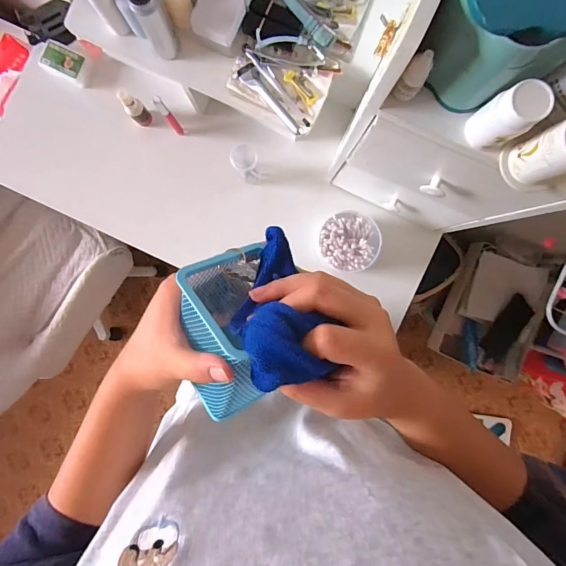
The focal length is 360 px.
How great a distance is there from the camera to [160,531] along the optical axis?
22.0 centimetres

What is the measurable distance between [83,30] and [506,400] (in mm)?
1732

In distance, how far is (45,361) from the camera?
0.831 metres

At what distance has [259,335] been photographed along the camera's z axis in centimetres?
20.4

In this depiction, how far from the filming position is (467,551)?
8.18 inches

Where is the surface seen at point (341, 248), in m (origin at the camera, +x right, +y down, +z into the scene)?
(0.094, -0.058, 0.584)

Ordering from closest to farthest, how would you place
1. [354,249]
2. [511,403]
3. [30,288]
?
[354,249], [30,288], [511,403]

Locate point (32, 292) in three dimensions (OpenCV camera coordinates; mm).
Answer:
(-677, 24, 943)

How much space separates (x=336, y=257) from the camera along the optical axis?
0.596 m

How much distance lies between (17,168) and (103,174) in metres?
0.157

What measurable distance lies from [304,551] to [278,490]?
1.65 inches

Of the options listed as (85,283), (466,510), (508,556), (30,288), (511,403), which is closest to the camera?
(508,556)

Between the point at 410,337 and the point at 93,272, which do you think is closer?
the point at 93,272

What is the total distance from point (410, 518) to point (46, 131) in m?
0.779

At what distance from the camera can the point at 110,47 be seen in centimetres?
53.4

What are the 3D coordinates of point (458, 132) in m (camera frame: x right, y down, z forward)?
(0.166, -0.144, 0.341)

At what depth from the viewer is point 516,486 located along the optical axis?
314 millimetres

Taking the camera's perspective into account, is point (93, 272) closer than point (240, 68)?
No

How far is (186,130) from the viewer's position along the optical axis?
24.81 inches

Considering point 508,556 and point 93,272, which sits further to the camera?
point 93,272

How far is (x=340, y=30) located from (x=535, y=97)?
34.2 cm

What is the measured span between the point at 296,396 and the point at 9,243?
110.5cm

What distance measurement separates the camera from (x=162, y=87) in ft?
2.091
